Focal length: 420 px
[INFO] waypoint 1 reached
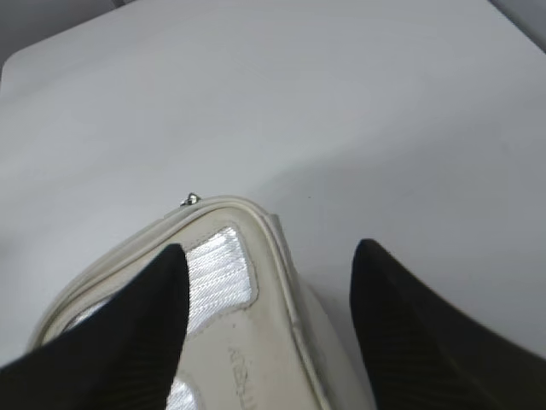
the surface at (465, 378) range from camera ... 6.0 cm
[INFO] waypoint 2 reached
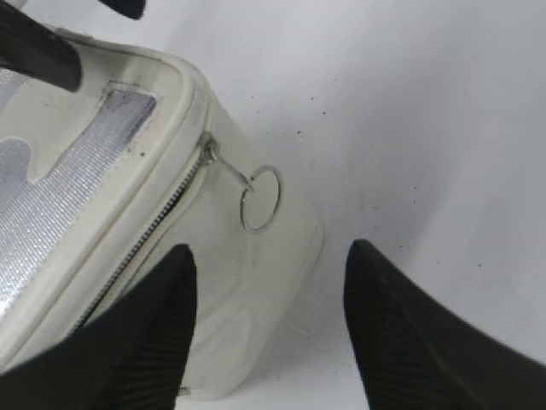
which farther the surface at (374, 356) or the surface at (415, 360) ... the surface at (374, 356)
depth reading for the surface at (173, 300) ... 9.8 cm
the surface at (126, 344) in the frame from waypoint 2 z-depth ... 7.2 cm
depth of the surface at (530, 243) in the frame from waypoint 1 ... 29.3 cm
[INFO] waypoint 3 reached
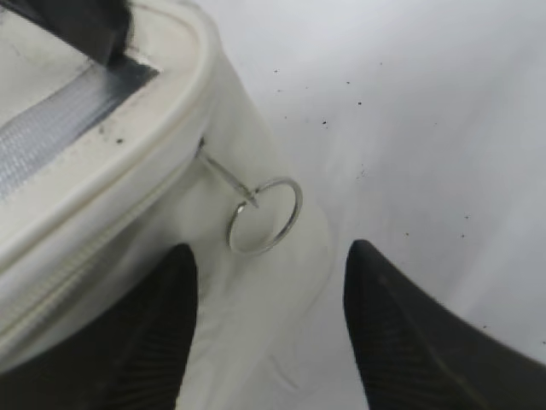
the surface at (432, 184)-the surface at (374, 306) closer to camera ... the surface at (374, 306)
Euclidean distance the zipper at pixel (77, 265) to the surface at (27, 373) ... 3.3 cm
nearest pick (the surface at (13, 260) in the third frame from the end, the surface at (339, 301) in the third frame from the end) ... the surface at (339, 301) in the third frame from the end
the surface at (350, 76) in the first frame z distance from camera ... 41.8 cm
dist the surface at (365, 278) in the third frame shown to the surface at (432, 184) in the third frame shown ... 12.0 cm
